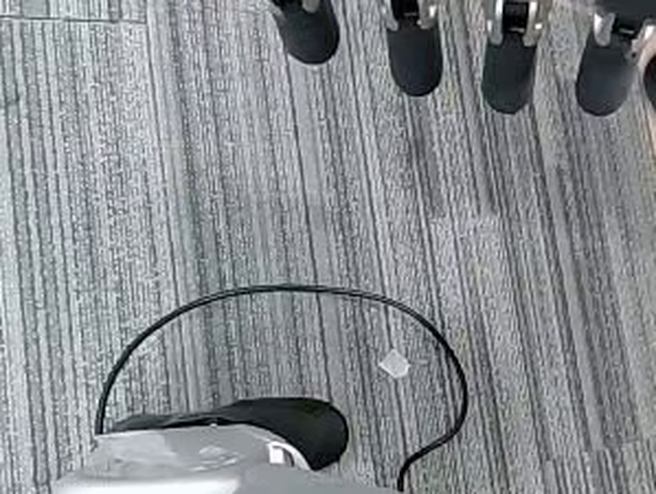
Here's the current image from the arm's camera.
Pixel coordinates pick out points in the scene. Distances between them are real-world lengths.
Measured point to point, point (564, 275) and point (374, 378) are 22.8 centimetres apart.
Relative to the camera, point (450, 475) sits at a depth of 61.7 centimetres.
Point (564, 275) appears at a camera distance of 67.8 centimetres.
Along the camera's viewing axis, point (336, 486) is 19.3 centimetres out.
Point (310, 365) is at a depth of 61.5 centimetres.
